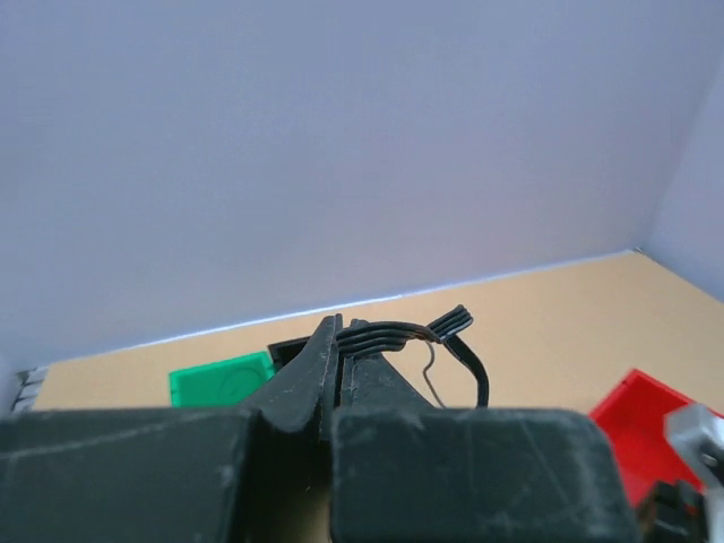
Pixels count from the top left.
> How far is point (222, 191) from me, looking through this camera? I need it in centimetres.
Around 60.3 centimetres.
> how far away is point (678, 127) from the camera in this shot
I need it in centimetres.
Around 78.7 centimetres.
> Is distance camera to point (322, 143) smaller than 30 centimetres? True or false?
False.
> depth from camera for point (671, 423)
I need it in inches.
Around 11.1 inches.
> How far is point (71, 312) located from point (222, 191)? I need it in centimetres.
Around 28.6 centimetres.
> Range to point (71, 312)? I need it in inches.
Around 24.9 inches.
